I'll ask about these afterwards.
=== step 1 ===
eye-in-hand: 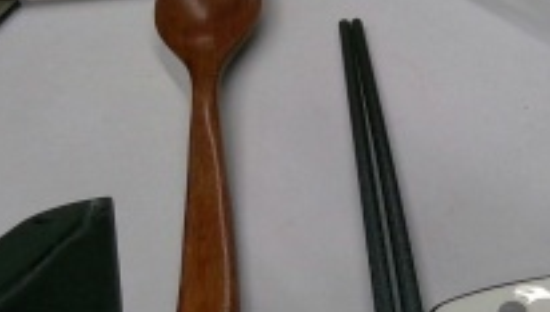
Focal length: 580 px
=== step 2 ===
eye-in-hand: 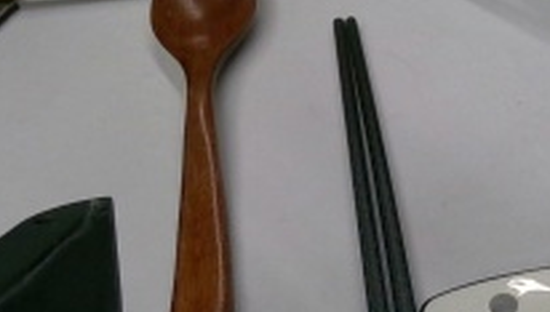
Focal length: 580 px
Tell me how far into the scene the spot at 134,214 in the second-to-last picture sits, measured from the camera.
about 17.9 centimetres
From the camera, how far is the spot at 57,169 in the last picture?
about 20.0 centimetres
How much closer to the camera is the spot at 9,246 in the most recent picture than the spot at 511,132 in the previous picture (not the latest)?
10.0 centimetres
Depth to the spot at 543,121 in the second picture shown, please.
about 17.3 centimetres
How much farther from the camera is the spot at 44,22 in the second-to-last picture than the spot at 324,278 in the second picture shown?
10.9 centimetres
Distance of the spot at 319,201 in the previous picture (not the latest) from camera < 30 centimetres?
yes
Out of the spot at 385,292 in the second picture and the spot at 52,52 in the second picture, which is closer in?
the spot at 385,292 in the second picture
